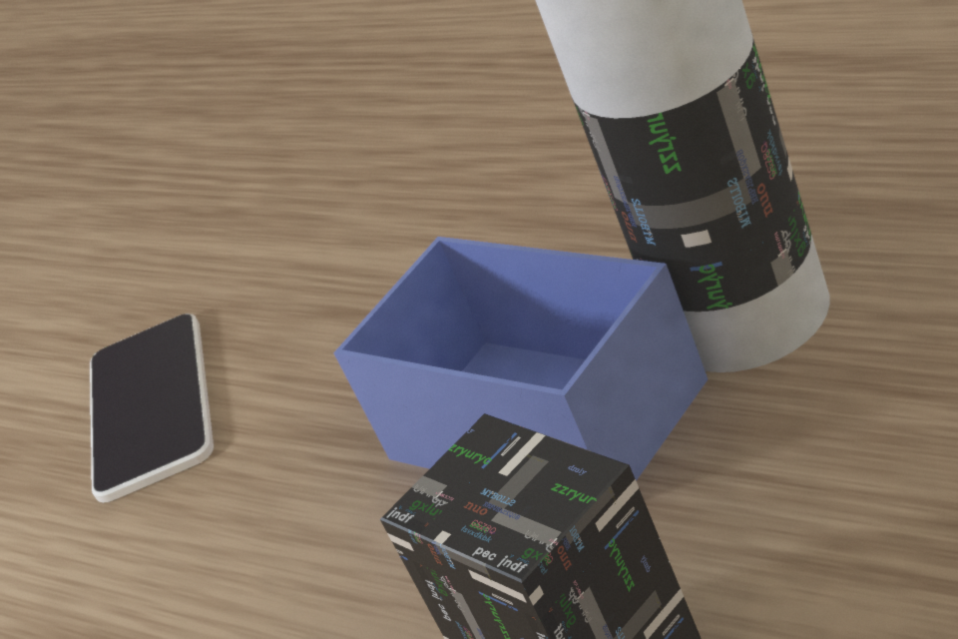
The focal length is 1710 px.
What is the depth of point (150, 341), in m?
1.053
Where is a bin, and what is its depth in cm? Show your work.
Position in the image: (526, 341)
Opposite edges: (344, 341), (703, 384)
Span in pixels = √((703 − 344)² + (384 − 341)²) = 362 px
Actual span ≈ 18.0 cm
Depth = focal length × actual span ÷ span in pixels = 1710 × 18.0 ÷ 362 = 85.0 cm
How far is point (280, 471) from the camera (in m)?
0.918
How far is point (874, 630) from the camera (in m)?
0.695
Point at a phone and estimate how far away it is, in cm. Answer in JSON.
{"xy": [149, 408], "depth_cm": 99.5}
